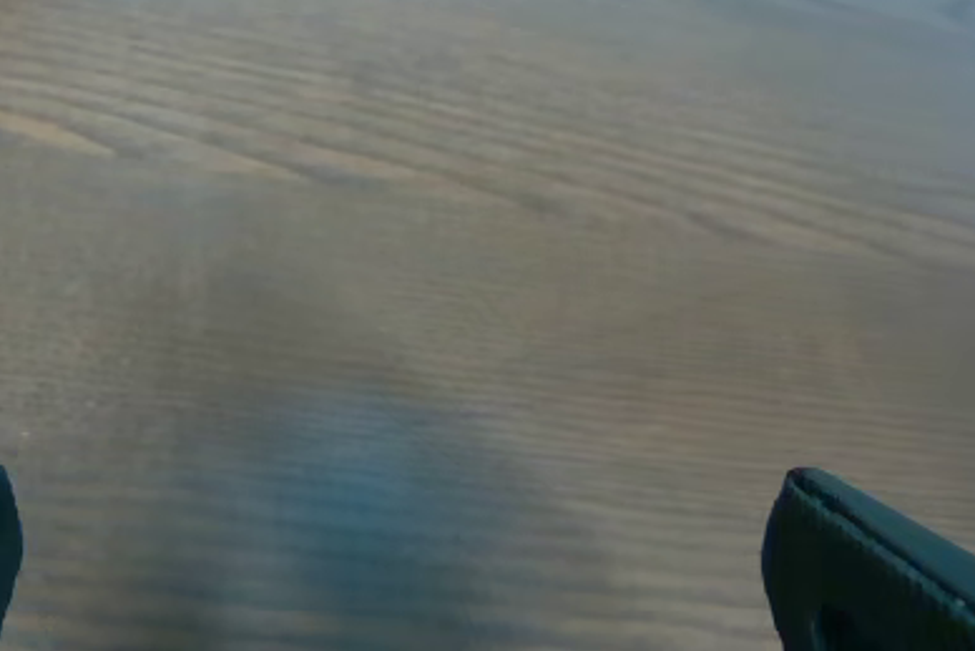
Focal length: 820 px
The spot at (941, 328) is 0 inches above the table.
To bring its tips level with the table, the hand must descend 5 inches.
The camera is 9 inches above the table.
